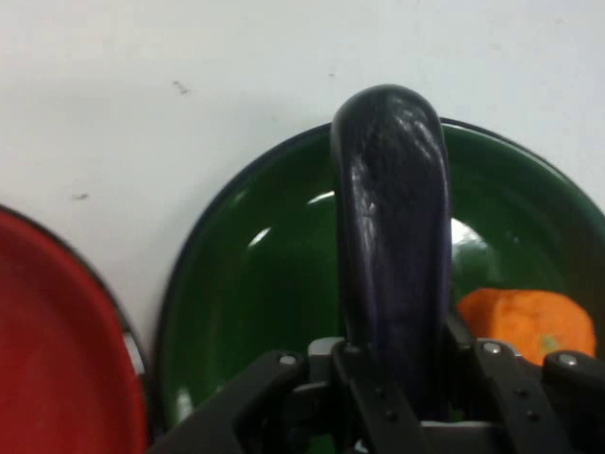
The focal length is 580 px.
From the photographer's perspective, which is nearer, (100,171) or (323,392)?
(323,392)

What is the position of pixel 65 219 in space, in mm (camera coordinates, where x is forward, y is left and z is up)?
(296, 120, 4)

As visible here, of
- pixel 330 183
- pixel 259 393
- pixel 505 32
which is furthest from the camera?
pixel 505 32

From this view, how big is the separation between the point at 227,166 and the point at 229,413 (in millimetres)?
209

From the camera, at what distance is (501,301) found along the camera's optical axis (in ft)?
0.811

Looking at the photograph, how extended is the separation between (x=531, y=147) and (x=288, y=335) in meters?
0.170

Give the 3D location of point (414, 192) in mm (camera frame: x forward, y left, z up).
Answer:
(155, -30, 9)

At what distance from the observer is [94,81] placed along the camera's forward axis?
0.319m

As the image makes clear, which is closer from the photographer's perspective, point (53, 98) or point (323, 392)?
point (323, 392)

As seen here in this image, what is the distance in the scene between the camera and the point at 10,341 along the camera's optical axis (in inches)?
10.77

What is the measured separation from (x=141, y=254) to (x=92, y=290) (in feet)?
0.144

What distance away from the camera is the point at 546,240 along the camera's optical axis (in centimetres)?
29.8

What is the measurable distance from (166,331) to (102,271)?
61mm

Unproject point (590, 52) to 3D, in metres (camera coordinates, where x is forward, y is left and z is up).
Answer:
(0.342, -0.168, 0.102)

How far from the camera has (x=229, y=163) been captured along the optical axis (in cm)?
31.0

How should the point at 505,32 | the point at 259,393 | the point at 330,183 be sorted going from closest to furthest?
1. the point at 259,393
2. the point at 330,183
3. the point at 505,32

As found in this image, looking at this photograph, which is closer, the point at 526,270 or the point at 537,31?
the point at 526,270

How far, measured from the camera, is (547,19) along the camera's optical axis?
0.347 meters

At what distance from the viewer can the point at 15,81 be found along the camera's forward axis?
0.316 m

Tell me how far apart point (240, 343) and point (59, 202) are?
0.388 ft

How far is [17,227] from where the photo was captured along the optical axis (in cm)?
25.8

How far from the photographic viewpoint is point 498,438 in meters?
0.107

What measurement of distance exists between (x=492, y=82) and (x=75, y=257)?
24.1 cm
